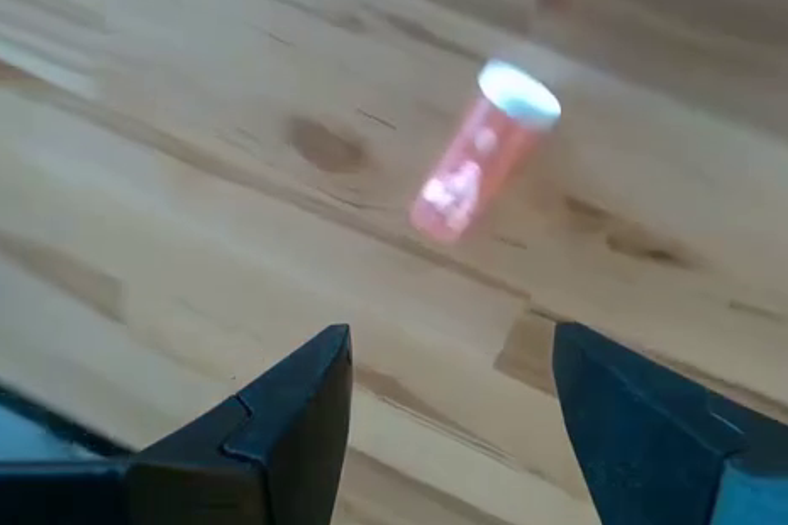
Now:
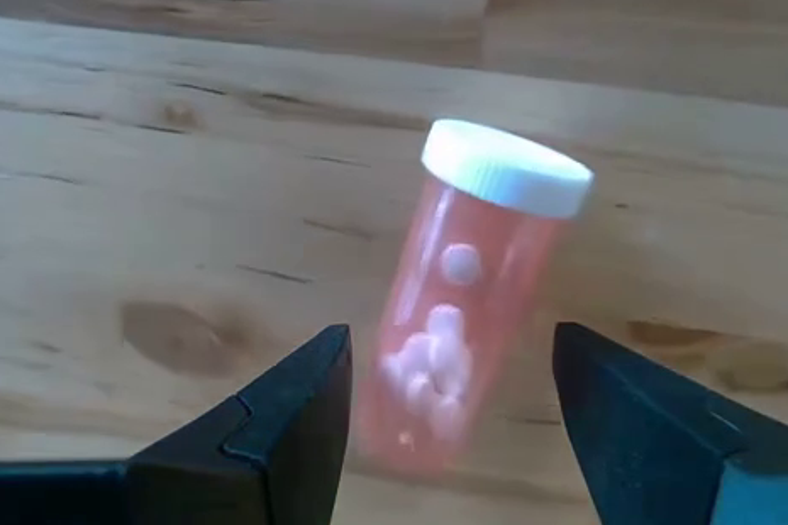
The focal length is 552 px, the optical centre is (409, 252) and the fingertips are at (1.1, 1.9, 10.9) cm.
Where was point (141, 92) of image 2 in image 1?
[337, 3]
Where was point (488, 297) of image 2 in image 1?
[494, 161]
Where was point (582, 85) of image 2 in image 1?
[577, 63]
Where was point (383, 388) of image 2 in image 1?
[429, 197]
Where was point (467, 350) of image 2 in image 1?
[477, 187]
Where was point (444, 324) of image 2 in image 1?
[468, 169]
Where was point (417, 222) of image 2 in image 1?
[466, 114]
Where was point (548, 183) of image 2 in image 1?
[540, 111]
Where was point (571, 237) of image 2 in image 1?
[547, 142]
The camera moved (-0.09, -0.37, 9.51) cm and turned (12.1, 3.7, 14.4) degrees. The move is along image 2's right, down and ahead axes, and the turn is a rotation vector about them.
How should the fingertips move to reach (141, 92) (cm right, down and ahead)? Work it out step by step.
In image 1: (337, 3)
Lens distortion: small
Without the rotation = (337, 3) rotated by (-12.1, -3.7, -14.4) degrees = (264, 158)
Disparity in x = 264 - 141 = 123 px
Pixels from centre = 264 - 409 = -145 px
Depth = (focal length * move right - pixels from centre * move ahead) / disparity = (552 * (-0.09) - (-145) * 9.51) / 123 = (-49.68 - (-1378.95)) / 123 = 1329.27 / 123 = 10.8 cm
Right of the camera = (x - centre x) * depth / focal length = (141 - 409) * 10.8 / 552 = -5.2 cm
Down from the camera = (y - centre y) * depth / focal length = (92 - 252) * 10.8 / 552 = -3.1 cm
From the fingertips = (right, down, depth) - fingertips = (-5.2, -3.1, 10.8) - (1.1, 1.9, 10.9) = (-6.3, -5.0, -0.1) cm
Between the fingers? no
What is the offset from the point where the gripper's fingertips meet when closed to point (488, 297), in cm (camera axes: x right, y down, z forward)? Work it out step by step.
In image 1: (494, 161)
Lens distortion: small
Without the rotation = (494, 161) rotated by (-12.1, -3.7, -14.4) degrees = (447, 264)
Disparity in x = 447 - 488 = -41 px
Pixels from centre = 447 - 409 = 38 px
Depth = (focal length * move right - pixels from centre * move ahead) / disparity = (552 * (-0.09) - 38 * 9.51) / (-41) = (-49.68 - 361.38) / (-41) = -411.06 / (-41) = 10.0 cm
Right of the camera = (x - centre x) * depth / focal length = (488 - 409) * 10.0 / 552 = 1.4 cm
Down from the camera = (y - centre y) * depth / focal length = (297 - 252) * 10.0 / 552 = 0.8 cm
From the fingertips = (right, down, depth) - fingertips = (1.4, 0.8, 10.0) - (1.1, 1.9, 10.9) = (0.3, -1.1, -0.9) cm
Between the fingers? maybe
